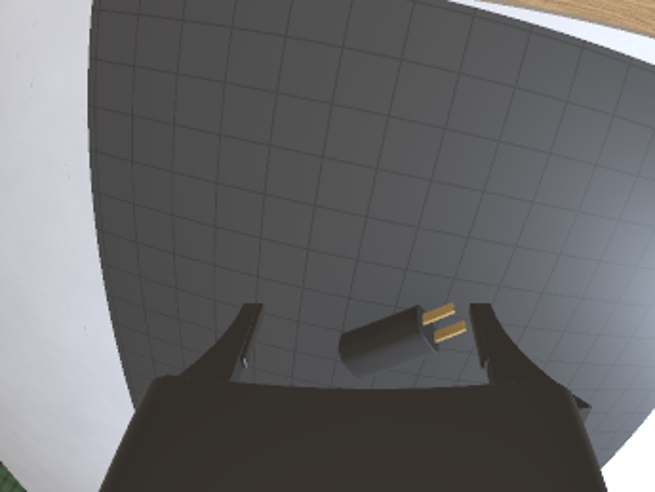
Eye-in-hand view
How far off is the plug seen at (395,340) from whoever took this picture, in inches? 7.8
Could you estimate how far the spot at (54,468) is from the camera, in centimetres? 45.4
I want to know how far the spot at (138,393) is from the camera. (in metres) 0.295
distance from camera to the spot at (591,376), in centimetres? 22.2
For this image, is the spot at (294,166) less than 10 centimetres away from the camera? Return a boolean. False
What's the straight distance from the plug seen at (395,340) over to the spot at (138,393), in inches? 8.1
